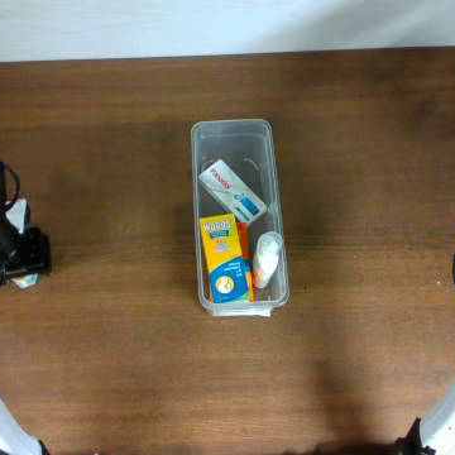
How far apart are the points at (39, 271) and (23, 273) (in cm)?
2.4
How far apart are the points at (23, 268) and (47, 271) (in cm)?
3.6
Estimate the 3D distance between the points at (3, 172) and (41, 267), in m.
0.146
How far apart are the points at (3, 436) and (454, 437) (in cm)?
49.9
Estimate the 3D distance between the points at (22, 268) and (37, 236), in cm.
5.3
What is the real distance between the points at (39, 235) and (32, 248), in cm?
2.2
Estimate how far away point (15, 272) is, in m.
0.841
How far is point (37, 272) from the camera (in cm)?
85.5
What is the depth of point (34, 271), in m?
0.853
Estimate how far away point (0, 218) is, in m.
0.734
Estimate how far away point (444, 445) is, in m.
0.666
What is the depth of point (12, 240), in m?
0.798
